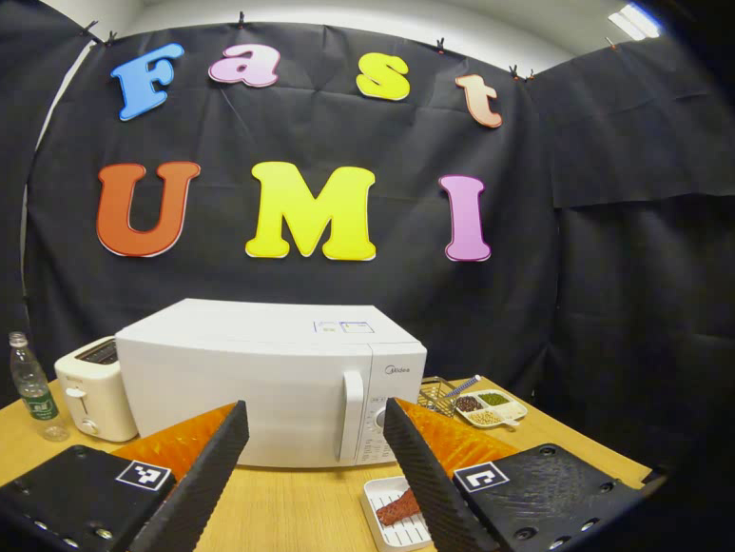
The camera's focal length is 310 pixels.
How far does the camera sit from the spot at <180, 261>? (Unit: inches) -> In this image, the depth of the spot at <180, 261> is roughly 25.3 in.
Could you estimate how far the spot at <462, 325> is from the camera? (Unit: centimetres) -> The range from the camera to the spot at <462, 325> is 86.3 cm.
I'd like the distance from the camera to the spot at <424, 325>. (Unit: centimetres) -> Measured from the camera, the spot at <424, 325> is 83.8 cm away.
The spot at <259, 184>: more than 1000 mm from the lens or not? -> No.
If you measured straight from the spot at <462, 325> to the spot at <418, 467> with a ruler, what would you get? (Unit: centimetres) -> The straight-line distance between the spot at <462, 325> and the spot at <418, 467> is 81.4 cm.
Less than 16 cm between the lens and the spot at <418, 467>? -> Yes.
